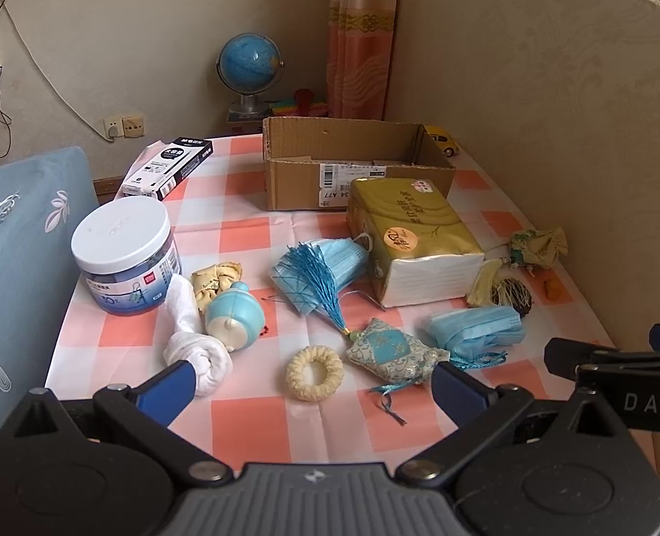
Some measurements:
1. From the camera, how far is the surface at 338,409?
It's about 25.0 centimeters away.
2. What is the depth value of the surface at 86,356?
It's about 26.1 centimeters away.
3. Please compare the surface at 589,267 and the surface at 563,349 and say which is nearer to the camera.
The surface at 563,349 sits closer.
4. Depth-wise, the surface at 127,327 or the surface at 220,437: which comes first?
The surface at 220,437, it seems.
